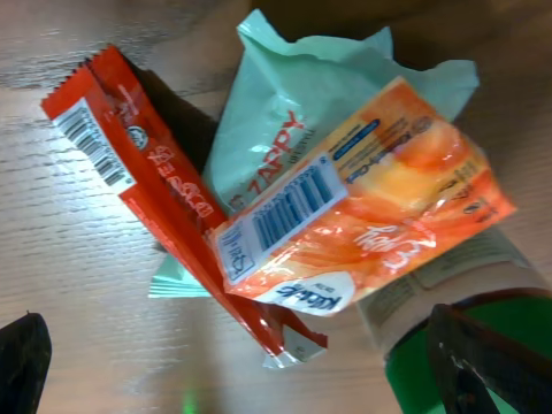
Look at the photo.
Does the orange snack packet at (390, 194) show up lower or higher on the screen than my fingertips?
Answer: higher
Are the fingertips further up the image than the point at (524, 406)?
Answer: yes
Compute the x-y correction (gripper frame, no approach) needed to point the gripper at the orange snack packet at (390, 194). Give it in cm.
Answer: 3.9 to the right and 3.6 up
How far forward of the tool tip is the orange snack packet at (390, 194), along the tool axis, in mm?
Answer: 12
